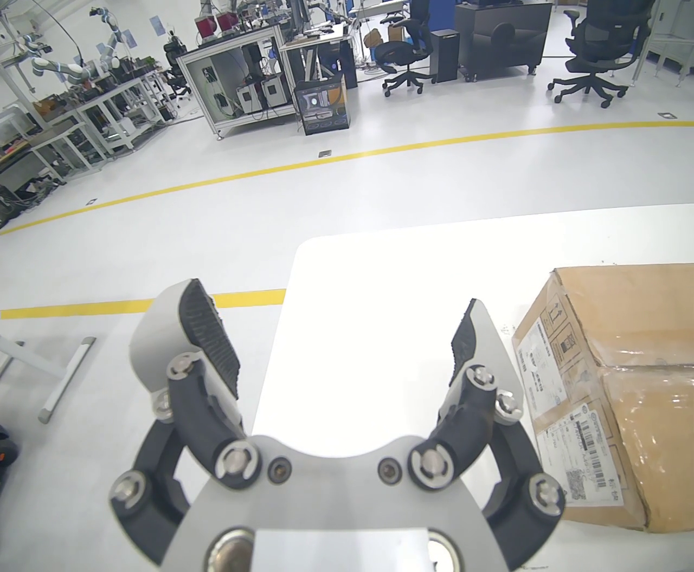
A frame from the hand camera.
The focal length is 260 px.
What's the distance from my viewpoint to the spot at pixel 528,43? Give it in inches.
98.1 inches
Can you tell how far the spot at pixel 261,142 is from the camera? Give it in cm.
276.6 centimeters
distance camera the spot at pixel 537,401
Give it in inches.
12.6 inches
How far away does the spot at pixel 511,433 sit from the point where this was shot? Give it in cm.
7.9 centimeters
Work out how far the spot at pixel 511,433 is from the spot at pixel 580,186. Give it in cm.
210.4 centimeters
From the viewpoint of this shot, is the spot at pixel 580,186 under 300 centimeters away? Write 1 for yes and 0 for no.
1
